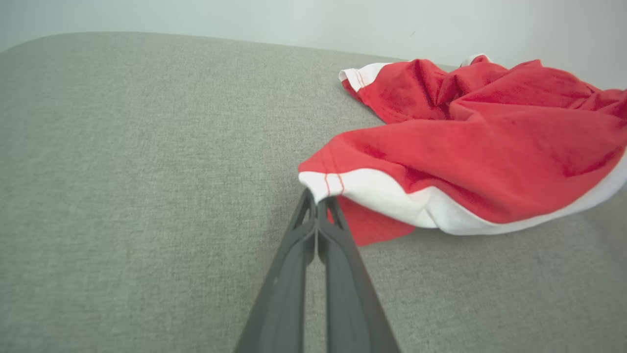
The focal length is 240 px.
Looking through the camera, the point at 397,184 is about 0.110 m away.
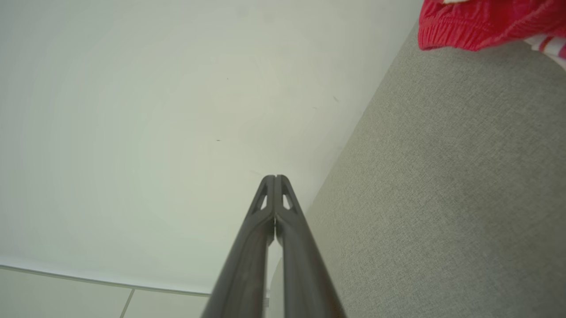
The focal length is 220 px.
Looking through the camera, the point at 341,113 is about 0.490 m away.
